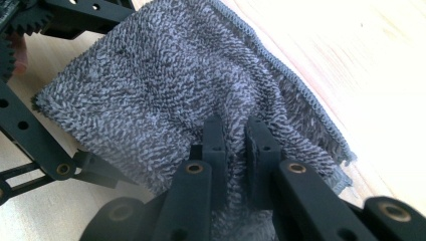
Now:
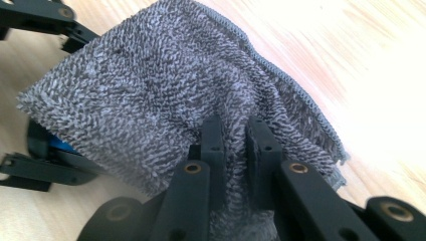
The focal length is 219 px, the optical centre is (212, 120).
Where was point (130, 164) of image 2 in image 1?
moved
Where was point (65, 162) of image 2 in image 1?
moved
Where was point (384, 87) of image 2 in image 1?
[420, 109]
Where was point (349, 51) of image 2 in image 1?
[387, 70]
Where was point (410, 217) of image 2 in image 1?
on the gripper
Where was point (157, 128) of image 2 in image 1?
moved
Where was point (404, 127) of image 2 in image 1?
out of view
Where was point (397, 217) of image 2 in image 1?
on the gripper
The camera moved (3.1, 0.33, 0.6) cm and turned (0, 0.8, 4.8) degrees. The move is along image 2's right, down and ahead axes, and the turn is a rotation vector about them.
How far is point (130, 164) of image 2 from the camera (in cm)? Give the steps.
Match in image 1: it moved, so can't triangulate
Estimated depth ≈ 8.8 cm
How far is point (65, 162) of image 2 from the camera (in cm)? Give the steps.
Match in image 1: it moved, so can't triangulate
Estimated depth ≈ 11.5 cm
